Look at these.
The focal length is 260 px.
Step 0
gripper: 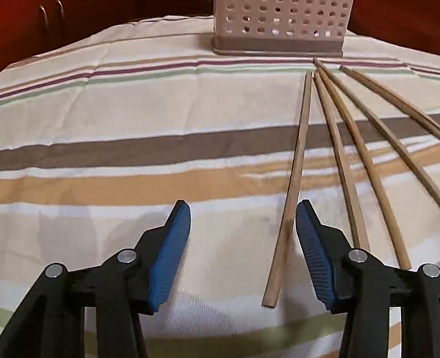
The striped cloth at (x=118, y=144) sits 7.2 inches from the camera.
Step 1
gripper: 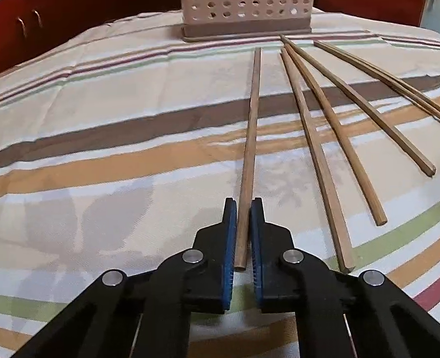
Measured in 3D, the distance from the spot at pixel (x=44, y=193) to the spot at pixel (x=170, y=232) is 3.9 inches.
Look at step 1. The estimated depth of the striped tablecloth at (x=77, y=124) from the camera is 7.6 inches.
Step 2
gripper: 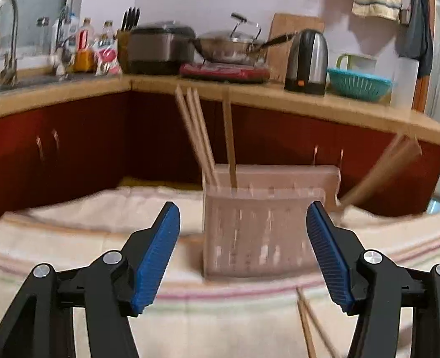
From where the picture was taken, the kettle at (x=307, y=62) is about 28.7 inches away.
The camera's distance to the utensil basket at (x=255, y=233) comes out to 11.6 inches.
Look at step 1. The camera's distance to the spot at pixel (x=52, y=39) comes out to 22.8 inches.
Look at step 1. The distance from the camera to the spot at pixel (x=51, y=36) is 22.6 inches.
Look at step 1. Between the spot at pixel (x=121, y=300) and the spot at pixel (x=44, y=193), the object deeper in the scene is the spot at pixel (x=44, y=193).
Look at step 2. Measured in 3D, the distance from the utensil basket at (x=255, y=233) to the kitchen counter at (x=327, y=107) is 18.8 inches.
